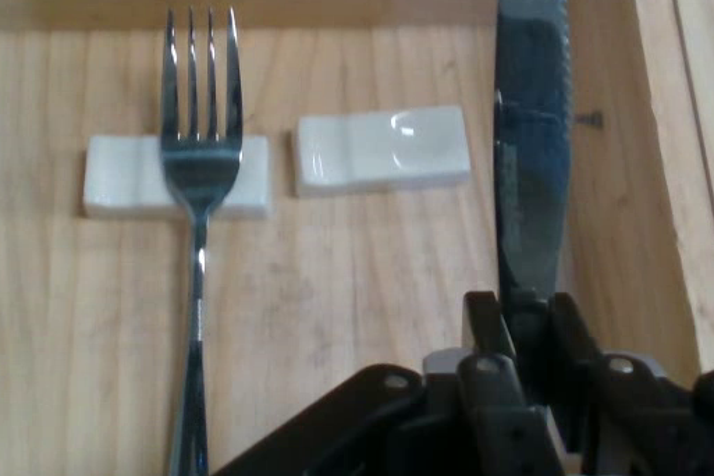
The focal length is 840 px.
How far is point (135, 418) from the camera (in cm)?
34.1
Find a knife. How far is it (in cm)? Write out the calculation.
Location: (533, 119)
Edges: (496, 84), (569, 84)
Size in the image = 569 − 496 = 73 px
Physical size ≈ 1.5 cm
Depth = focal length × physical size ÷ size in the image = 840 × 1.5 ÷ 73 = 17.3 cm
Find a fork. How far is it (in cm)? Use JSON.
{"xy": [199, 162], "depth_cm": 35.2}
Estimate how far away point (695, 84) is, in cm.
30.7
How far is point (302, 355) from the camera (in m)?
0.354
